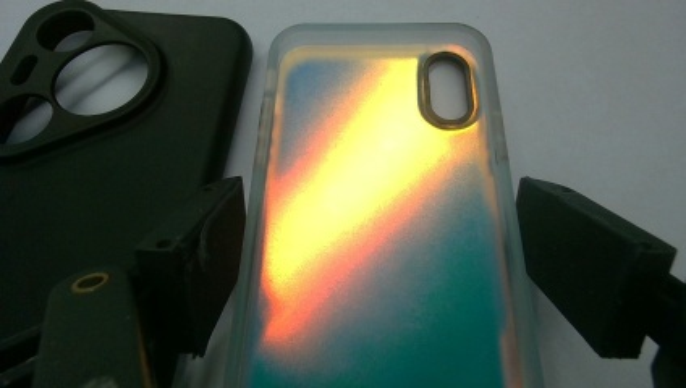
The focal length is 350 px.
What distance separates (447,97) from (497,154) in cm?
2.2

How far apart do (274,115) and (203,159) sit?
0.082ft

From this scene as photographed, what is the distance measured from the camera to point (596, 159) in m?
0.11

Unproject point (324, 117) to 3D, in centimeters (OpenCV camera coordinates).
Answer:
(-0.5, -2.2, 9.8)

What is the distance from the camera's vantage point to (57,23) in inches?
4.81

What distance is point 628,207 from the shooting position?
0.11 metres

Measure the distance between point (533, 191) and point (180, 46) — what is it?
117 mm

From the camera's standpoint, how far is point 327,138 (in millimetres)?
96

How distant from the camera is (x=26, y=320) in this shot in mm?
80

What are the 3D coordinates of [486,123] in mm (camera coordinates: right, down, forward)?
(39, -19, 95)

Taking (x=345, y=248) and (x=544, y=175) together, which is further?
(x=544, y=175)

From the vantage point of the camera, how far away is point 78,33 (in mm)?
127

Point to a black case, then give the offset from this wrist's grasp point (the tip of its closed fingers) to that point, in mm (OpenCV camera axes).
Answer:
(105, 162), offset (-79, -11, -10)

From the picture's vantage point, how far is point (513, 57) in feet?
0.42

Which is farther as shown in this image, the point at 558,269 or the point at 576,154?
the point at 576,154

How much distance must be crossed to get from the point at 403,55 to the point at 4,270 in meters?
0.12

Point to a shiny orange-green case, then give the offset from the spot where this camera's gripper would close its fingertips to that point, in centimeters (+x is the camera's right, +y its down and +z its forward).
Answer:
(381, 235), offset (-0.1, 0.8, -2.7)

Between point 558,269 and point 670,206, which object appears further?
point 670,206

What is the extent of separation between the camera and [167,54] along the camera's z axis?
11.6 cm
